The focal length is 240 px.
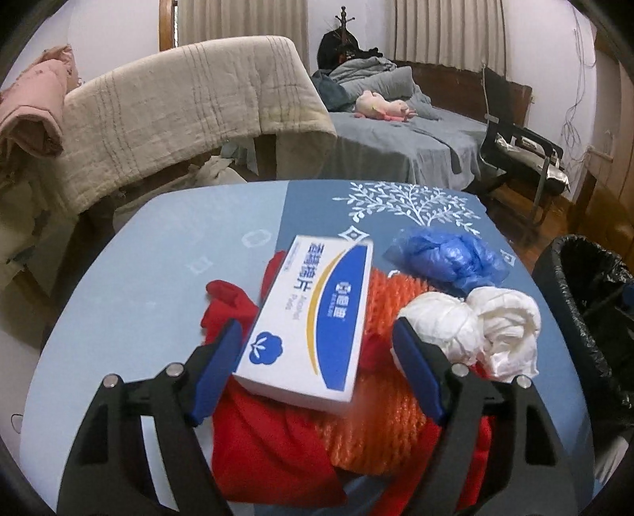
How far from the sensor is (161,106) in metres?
0.348

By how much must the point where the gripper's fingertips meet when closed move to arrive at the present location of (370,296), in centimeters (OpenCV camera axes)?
(3.8, -0.9, 3.7)

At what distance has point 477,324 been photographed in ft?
0.340

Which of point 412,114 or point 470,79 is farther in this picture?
point 470,79

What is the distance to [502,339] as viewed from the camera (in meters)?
0.112

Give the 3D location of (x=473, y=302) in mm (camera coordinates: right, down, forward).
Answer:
(101, 27, 133)

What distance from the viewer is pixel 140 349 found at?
6.01 inches

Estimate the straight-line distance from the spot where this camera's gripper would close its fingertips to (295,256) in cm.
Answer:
4.5

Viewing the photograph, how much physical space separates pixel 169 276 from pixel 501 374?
0.293m

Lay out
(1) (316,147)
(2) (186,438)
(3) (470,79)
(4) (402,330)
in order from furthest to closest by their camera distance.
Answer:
(3) (470,79) > (1) (316,147) > (4) (402,330) > (2) (186,438)

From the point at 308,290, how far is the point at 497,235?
0.926 ft

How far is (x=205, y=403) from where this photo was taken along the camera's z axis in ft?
0.209

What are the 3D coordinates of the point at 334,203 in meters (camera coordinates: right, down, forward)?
(0.022, -0.074, 0.310)

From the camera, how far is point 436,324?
0.345ft

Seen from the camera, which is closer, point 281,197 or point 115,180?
point 281,197

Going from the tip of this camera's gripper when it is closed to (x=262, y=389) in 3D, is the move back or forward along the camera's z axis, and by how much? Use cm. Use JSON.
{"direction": "back", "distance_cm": 3.2}

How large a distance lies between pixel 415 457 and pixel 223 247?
25.0 centimetres

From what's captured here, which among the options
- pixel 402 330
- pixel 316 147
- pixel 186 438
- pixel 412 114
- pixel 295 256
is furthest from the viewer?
pixel 412 114

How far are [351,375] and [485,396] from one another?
56 millimetres

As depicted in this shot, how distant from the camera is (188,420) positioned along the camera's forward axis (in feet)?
0.170

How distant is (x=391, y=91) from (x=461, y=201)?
1421 millimetres

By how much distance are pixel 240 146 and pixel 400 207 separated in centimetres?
187.4

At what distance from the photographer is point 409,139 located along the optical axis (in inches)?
30.75

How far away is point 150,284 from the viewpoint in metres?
0.207

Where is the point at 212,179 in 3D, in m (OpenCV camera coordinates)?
(-0.791, -0.605, 1.637)

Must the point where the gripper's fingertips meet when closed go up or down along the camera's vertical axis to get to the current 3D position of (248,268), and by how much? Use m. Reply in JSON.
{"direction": "up", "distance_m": 0.027}

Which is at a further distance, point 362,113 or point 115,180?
point 362,113
